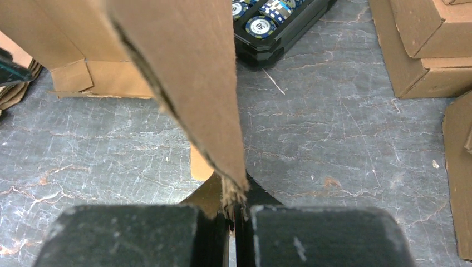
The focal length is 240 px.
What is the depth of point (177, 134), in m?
0.339
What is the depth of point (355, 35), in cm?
36.8
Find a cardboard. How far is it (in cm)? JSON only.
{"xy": [428, 77], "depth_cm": 27.1}
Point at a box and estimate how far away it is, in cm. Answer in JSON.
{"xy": [457, 116], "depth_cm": 27.7}
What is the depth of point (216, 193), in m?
0.089
